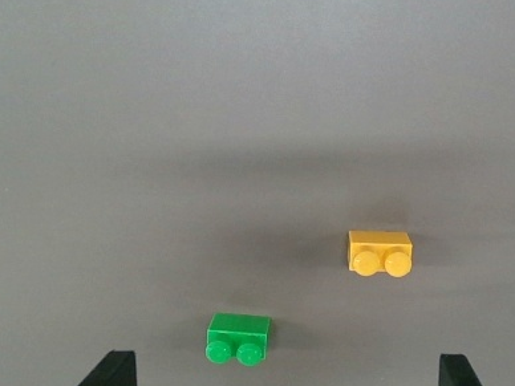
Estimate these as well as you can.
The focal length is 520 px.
With respect to the gripper tips, the lateral displacement of the yellow block is 6 cm right.
The straight-line distance between the gripper tips and the green two-stud brick is 40 cm.
The fingertips would come level with the yellow block after a forward move of 35 cm.
